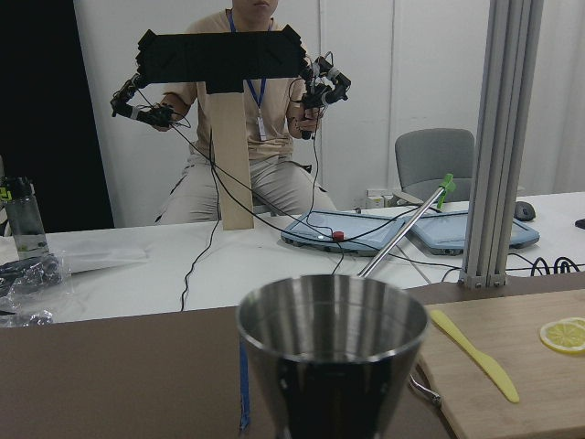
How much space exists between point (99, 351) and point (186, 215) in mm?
913

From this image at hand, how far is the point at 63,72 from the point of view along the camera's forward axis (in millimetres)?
2106

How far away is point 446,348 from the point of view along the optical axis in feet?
1.736

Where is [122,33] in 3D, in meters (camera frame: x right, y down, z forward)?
(-0.887, -0.979, 2.202)

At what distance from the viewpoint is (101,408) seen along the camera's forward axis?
1.579 feet

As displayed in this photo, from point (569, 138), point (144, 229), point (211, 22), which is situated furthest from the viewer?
point (569, 138)

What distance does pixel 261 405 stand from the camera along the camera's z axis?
47.6 cm

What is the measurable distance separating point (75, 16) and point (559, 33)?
248.9 centimetres

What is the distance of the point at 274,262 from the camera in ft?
3.470

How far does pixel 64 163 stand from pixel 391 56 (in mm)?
1900

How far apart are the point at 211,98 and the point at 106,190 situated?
1.448 metres

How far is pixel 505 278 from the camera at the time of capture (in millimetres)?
707

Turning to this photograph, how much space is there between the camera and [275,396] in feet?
0.866

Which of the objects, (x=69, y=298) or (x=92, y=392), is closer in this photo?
(x=92, y=392)

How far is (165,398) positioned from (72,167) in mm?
2089

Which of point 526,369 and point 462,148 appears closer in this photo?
point 526,369

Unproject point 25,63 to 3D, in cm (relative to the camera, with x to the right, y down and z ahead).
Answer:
(-130.5, -77.2, 205.9)

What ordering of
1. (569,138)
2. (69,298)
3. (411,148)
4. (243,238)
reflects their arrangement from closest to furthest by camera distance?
(69,298) → (243,238) → (411,148) → (569,138)

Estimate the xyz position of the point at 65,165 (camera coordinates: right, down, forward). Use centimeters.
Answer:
(-120.0, -29.5, 223.9)

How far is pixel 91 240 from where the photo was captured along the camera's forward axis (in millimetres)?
1066

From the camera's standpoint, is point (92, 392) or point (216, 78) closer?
point (92, 392)

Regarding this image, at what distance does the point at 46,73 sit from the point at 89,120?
284mm

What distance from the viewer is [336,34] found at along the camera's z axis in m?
2.369
